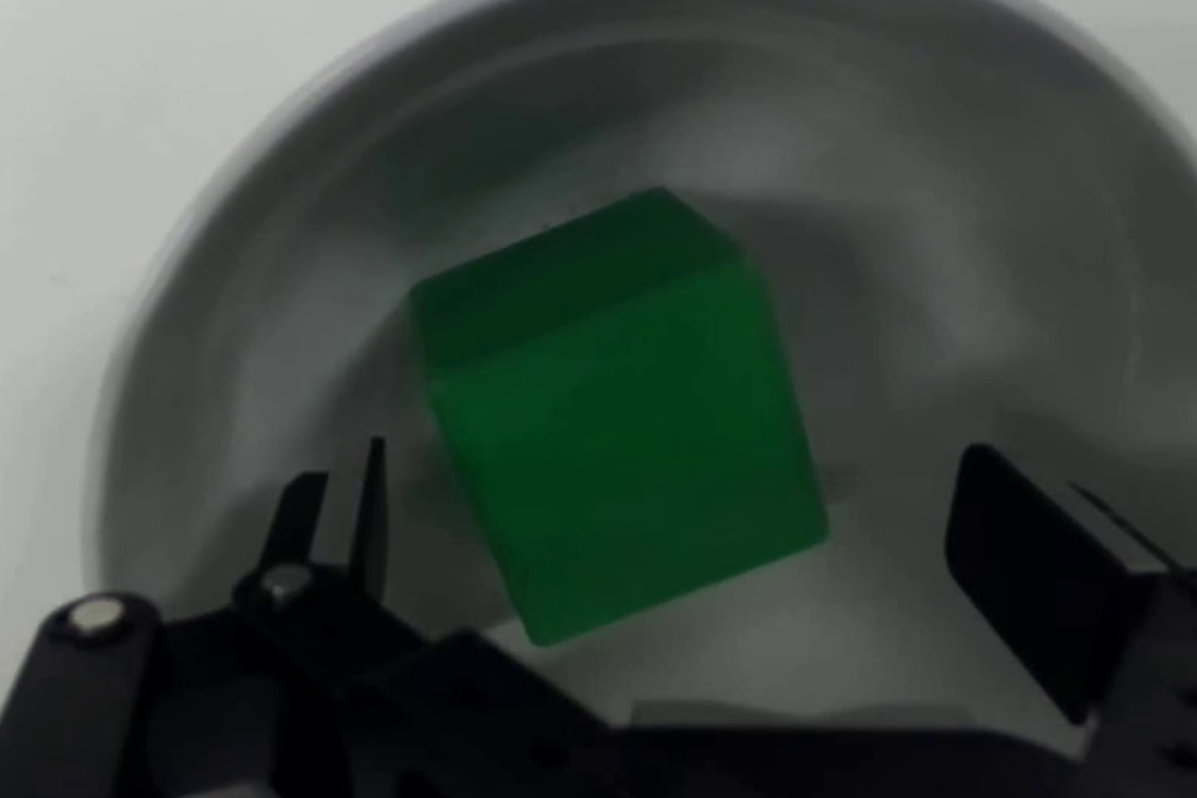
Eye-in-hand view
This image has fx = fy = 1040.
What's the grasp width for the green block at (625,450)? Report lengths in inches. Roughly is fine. 2
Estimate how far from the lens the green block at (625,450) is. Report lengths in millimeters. 157
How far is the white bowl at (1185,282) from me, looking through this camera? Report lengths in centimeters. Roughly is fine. 14
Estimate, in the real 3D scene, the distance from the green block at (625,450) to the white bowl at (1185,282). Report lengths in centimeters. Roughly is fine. 8
